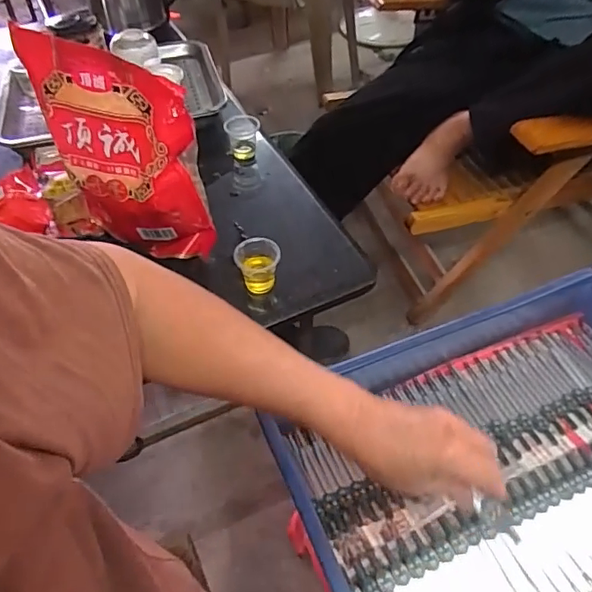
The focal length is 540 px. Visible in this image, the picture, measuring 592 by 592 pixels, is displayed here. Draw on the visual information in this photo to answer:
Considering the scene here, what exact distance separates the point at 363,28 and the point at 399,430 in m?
1.976

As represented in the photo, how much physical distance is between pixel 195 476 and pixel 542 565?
26.33 inches

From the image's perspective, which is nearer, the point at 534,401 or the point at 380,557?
the point at 380,557

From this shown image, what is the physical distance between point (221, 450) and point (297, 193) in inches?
21.48

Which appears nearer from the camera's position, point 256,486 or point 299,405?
point 299,405

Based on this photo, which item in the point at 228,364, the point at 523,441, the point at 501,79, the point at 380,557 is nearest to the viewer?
the point at 228,364

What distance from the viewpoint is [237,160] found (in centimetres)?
79.8

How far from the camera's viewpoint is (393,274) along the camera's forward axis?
50.97 inches

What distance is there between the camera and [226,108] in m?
0.840

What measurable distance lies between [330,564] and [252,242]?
341mm

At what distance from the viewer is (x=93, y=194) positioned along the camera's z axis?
0.585m

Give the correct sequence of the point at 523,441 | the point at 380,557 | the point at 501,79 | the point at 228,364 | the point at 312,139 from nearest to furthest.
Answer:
1. the point at 228,364
2. the point at 380,557
3. the point at 523,441
4. the point at 501,79
5. the point at 312,139

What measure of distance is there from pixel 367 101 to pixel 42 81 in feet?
2.235

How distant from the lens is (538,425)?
577 mm

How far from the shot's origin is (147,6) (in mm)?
1036

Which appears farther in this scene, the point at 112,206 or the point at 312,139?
the point at 312,139

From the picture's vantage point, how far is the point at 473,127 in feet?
3.285

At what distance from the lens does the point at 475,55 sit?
1.019 metres

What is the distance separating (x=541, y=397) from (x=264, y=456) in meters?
0.590

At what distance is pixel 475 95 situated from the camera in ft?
3.176

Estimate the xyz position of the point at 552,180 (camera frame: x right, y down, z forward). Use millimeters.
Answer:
(463, -210, 969)

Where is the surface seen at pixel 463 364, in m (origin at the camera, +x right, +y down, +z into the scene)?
(0.191, 0.077, 0.624)

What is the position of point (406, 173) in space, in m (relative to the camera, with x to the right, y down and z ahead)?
(0.213, -0.236, 1.027)
